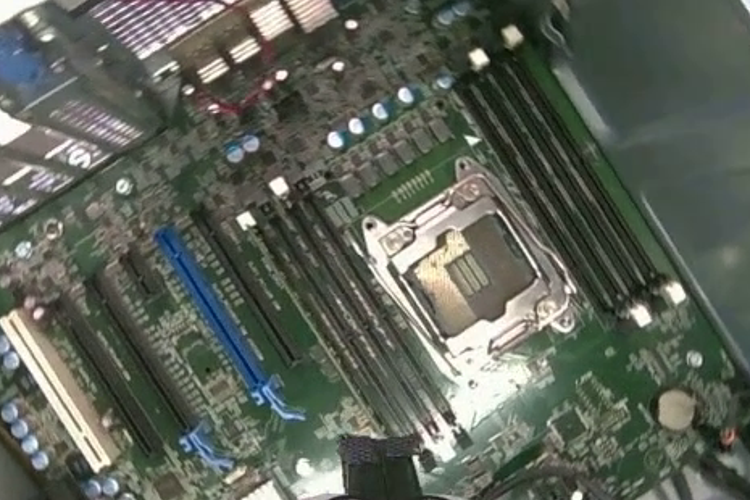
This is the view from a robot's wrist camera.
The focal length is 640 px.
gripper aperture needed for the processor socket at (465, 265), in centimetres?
7.6 centimetres
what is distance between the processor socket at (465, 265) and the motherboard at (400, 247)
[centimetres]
3.5 centimetres
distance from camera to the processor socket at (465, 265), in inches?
12.5 inches
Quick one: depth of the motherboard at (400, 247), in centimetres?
31.1 centimetres
